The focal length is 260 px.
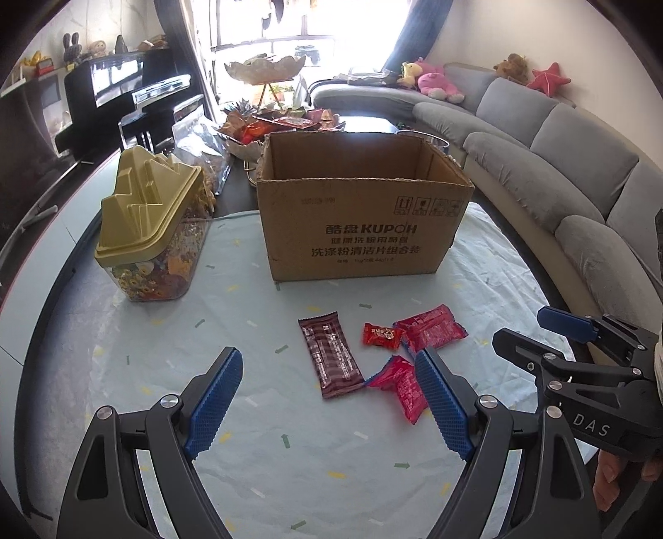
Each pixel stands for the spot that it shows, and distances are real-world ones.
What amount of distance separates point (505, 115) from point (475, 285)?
180.0 centimetres

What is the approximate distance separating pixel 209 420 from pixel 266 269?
0.923ft

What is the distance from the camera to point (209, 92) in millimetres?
1746

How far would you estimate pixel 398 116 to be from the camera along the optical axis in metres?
1.549

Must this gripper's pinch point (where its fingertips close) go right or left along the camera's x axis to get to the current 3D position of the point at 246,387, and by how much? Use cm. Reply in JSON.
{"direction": "left", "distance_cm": 8.4}

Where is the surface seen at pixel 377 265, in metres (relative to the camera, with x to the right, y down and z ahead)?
(0.062, -0.020, 0.320)

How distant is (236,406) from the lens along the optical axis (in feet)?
0.736

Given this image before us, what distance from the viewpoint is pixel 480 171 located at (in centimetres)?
101.1

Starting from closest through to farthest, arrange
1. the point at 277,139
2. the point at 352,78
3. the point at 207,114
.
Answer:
1. the point at 277,139
2. the point at 352,78
3. the point at 207,114

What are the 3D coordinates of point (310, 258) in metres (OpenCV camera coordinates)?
(-0.021, -0.028, 0.296)

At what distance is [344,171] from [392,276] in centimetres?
17.1

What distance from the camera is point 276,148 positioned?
0.316 meters

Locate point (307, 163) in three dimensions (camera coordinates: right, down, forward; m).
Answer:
(-0.031, -0.172, 0.340)

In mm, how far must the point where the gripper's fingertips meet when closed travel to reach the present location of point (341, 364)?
133

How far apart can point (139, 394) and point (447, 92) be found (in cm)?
252.9

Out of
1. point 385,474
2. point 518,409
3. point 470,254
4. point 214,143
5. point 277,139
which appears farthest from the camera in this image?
point 214,143

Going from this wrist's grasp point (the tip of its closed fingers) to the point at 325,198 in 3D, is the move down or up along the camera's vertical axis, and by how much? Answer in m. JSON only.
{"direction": "up", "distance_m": 0.114}

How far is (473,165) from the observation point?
1058 mm

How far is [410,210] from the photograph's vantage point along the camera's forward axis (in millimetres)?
250

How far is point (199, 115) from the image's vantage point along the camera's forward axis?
452 mm

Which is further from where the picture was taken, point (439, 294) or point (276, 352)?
point (439, 294)

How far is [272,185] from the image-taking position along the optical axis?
21.6 cm

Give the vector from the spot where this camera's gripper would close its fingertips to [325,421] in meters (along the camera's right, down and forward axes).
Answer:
(-0.003, 0.100, 0.089)

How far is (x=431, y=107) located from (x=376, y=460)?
1868mm

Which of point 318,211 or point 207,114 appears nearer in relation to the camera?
point 318,211

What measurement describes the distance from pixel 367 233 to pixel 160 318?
0.932 feet
